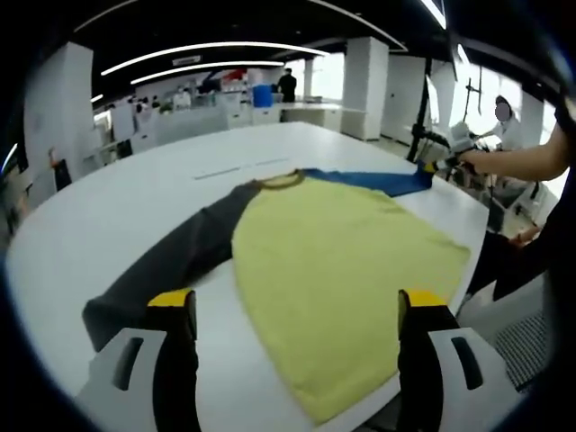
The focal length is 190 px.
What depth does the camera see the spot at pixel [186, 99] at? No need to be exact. The camera sees the spot at pixel [186, 99] at a depth of 391 cm.
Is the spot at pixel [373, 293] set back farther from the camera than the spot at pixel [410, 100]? no
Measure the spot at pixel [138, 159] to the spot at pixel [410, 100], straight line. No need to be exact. The distance of the spot at pixel [138, 159] from the spot at pixel [410, 100] is about 482 cm.
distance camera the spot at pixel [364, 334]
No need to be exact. Measured from the camera, the spot at pixel [364, 334] is 17 cm away.
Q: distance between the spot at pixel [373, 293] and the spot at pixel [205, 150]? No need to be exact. A string stretched from the spot at pixel [373, 293] to the spot at pixel [205, 150] would measure 74 cm.
